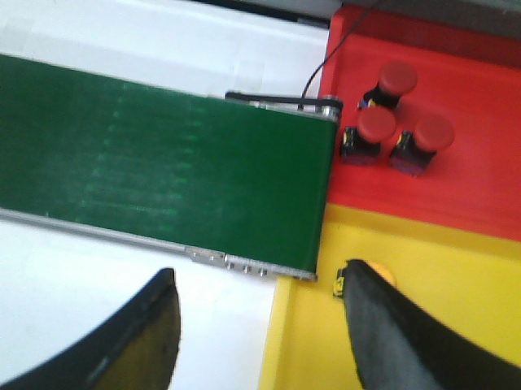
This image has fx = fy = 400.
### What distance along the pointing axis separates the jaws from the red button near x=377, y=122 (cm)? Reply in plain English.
Close to 27.3 centimetres.

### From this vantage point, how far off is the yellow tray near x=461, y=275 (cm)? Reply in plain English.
It's 40.7 centimetres away.

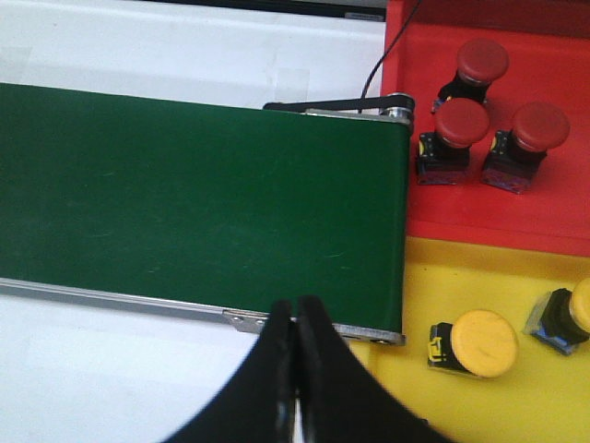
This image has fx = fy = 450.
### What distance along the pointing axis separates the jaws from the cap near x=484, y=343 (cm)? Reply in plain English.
Close to 12.2 centimetres.

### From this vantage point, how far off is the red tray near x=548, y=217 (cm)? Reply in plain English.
It's 37.0 centimetres away.

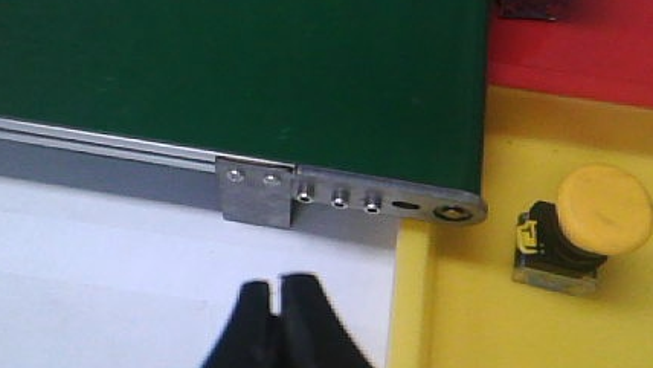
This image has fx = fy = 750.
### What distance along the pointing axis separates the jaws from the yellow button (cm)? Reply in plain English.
Close to 17.2 centimetres.

